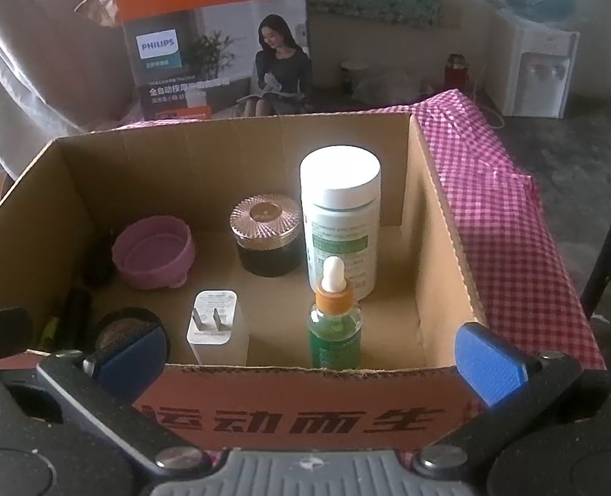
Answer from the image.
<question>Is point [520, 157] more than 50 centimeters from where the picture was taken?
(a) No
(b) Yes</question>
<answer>b</answer>
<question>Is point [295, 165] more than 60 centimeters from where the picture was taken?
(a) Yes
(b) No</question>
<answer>b</answer>
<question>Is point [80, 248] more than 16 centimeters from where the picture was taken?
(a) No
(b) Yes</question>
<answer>b</answer>
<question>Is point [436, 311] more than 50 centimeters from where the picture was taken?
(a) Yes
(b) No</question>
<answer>b</answer>
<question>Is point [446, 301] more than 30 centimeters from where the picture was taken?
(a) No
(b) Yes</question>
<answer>a</answer>
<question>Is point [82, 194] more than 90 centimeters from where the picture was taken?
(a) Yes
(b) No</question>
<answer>b</answer>
